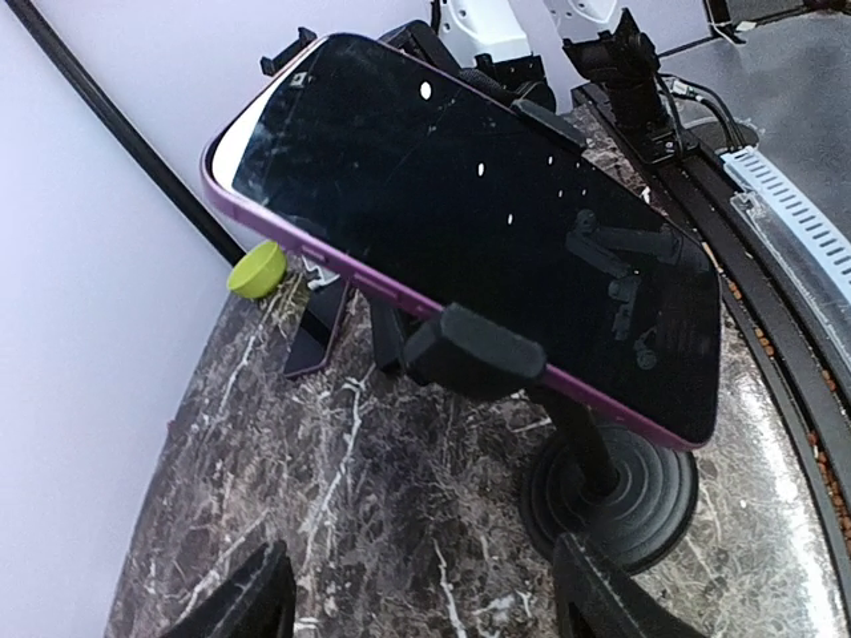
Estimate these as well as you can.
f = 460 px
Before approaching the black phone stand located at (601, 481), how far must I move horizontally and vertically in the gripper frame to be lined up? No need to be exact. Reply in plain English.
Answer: To line the gripper up with the black phone stand located at (601, 481) in its own frame, it should move 4 inches to the right and 3 inches down.
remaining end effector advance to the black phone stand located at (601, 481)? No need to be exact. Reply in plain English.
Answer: Measured along the approach axis, the fingertips are short of the black phone stand located at (601, 481) by 4 inches.
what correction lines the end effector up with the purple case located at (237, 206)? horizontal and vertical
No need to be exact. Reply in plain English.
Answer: Pointing the fingers straight at the purple case located at (237, 206) calls for a shift of 1 inch to the left and 3 inches up.
